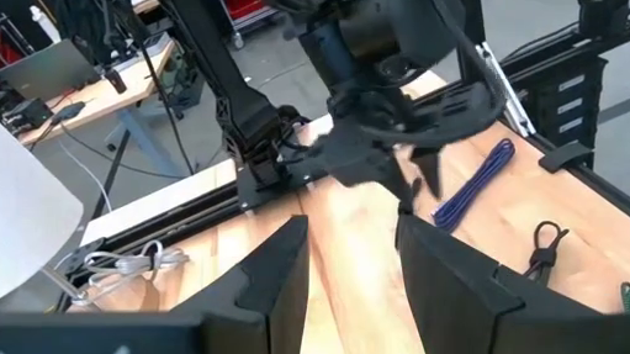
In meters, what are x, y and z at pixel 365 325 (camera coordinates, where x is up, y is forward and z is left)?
(-0.161, 0.437, -0.055)

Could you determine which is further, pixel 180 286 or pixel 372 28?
pixel 180 286

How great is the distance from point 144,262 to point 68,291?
0.101 meters

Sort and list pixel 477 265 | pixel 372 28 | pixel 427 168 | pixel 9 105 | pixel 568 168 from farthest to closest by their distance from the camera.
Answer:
1. pixel 9 105
2. pixel 568 168
3. pixel 427 168
4. pixel 372 28
5. pixel 477 265

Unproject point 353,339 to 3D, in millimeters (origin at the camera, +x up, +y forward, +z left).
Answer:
(-173, 428, -41)

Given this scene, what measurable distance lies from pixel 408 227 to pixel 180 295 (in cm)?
53.9

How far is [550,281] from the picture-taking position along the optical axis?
398mm

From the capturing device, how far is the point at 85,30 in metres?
2.467

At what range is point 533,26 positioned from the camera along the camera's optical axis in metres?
2.494

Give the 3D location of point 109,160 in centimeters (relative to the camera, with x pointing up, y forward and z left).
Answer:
(11.8, 292.7, 150.4)

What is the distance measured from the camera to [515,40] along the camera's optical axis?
243.0 cm

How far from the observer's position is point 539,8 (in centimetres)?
265.1

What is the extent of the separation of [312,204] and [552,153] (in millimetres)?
340

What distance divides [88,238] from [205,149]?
74.98 inches

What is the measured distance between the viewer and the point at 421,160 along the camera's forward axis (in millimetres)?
368

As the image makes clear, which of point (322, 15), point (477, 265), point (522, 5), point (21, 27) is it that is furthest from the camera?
point (21, 27)

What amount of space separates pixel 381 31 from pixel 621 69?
2.184m

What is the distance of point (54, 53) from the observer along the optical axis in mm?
1960

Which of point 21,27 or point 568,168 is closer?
point 568,168

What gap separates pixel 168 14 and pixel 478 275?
527mm

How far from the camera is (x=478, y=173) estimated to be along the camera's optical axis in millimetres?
531

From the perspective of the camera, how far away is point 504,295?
2.50 inches

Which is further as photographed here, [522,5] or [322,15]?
[522,5]
